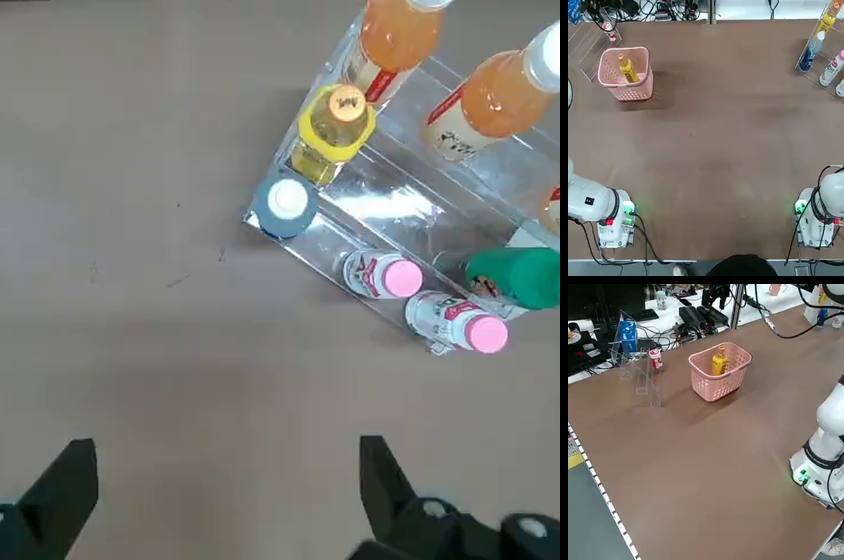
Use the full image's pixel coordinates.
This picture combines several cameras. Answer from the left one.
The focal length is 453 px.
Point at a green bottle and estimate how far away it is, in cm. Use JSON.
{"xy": [541, 281], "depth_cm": 42.6}
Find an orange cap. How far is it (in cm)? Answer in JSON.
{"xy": [348, 101], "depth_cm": 35.2}
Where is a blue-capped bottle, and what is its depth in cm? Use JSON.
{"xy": [287, 202], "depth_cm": 44.7}
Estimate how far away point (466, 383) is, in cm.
67.6
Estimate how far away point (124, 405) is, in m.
0.692
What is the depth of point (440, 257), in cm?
60.0
